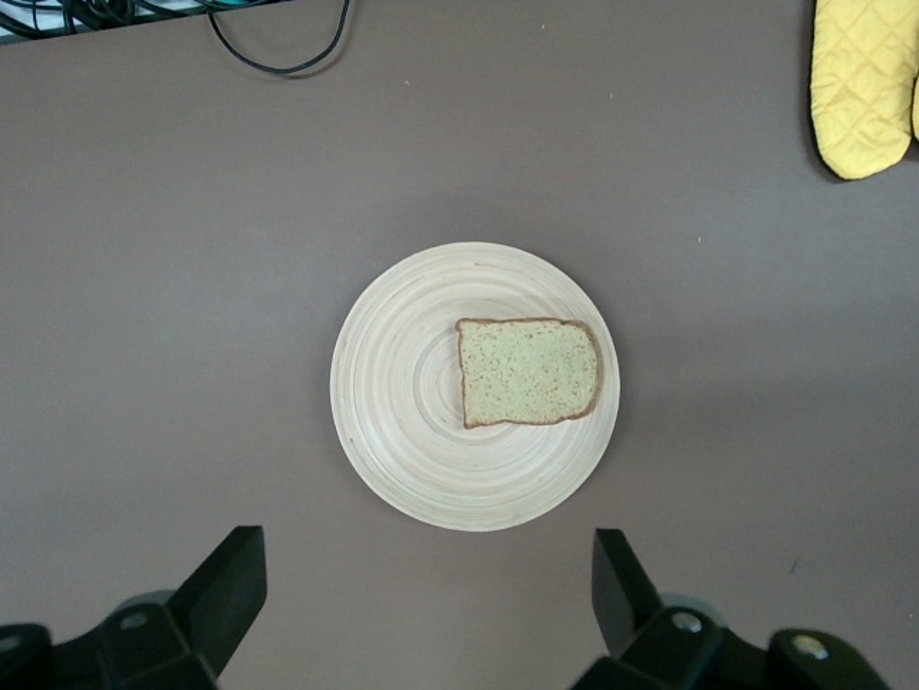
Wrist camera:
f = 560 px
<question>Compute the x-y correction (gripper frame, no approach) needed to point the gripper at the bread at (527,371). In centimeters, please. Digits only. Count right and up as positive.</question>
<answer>(7.6, 0.5)</answer>
